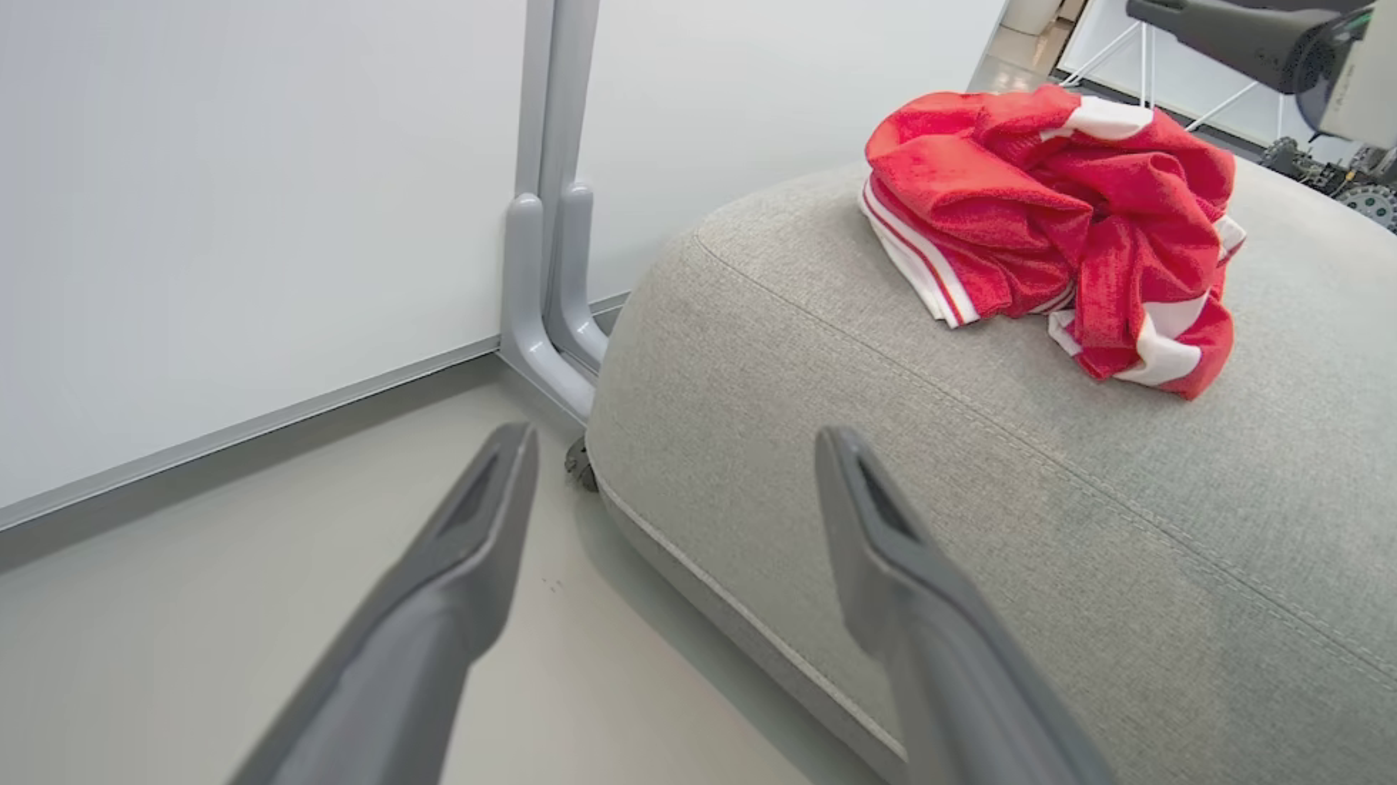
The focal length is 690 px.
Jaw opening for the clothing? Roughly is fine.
A gripper closing on the clothing needs an opening of about 0.12 m.
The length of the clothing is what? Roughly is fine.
Lengthwise, the clothing comes in at around 0.20 m.
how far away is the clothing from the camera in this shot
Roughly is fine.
The distance from the camera to the clothing is 0.36 m.
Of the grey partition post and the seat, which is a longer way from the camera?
Looking at the grey partition post and the seat, the one further back is the grey partition post.
